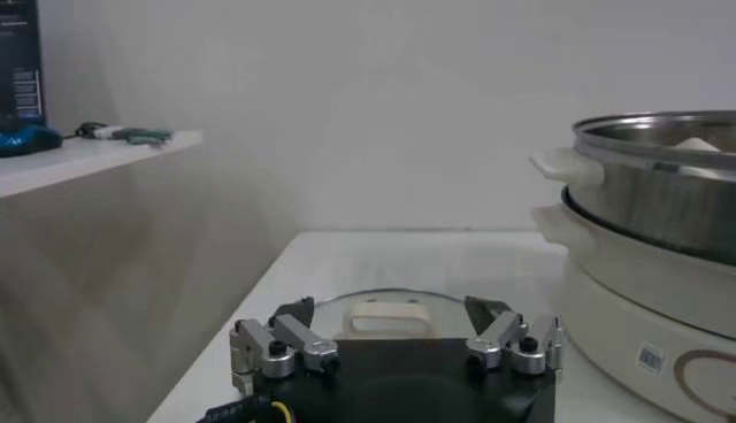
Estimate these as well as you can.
Of pixel x=620, y=195 and pixel x=454, y=316, the one sitting further away is pixel x=454, y=316.
The z-distance from the camera to pixel x=526, y=25 is 575 mm.
Of the pair the cream handle at x=397, y=316 and pixel x=106, y=263, the one farther out is pixel x=106, y=263.
Along the camera's viewing axis, pixel x=22, y=98 is 621 mm out.
Pixel x=717, y=143 has a depth from the camera of 425 mm.
Pixel x=666, y=139 lies at roughly 429 mm from the camera.
